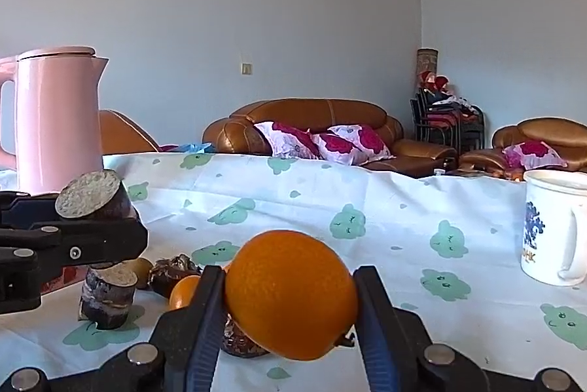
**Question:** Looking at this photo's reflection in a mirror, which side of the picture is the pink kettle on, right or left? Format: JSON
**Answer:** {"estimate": "right"}

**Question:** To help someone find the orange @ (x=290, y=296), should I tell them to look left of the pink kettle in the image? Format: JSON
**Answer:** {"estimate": "no"}

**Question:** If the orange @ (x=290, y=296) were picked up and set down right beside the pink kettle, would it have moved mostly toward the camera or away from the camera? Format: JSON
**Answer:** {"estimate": "away from the camera"}

